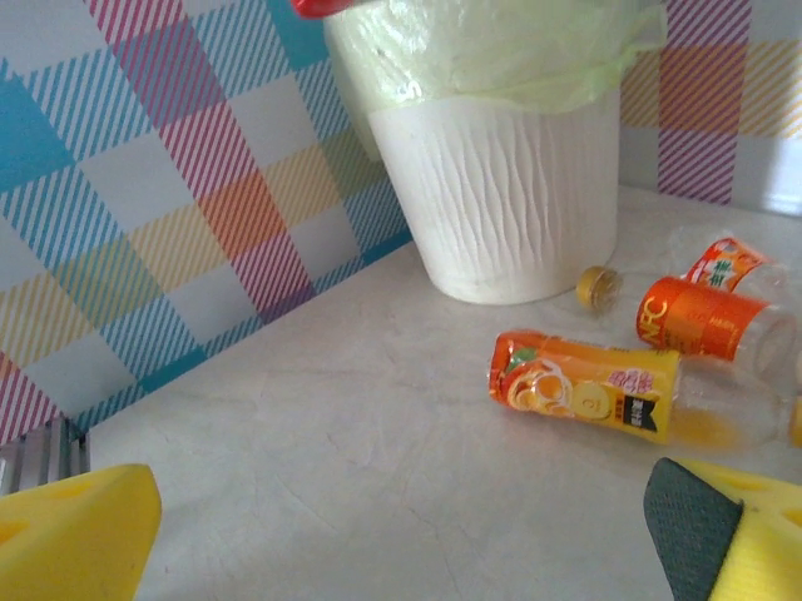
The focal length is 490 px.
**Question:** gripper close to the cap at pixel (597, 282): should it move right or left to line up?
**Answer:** right

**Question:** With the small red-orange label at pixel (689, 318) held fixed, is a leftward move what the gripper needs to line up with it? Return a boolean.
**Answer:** False

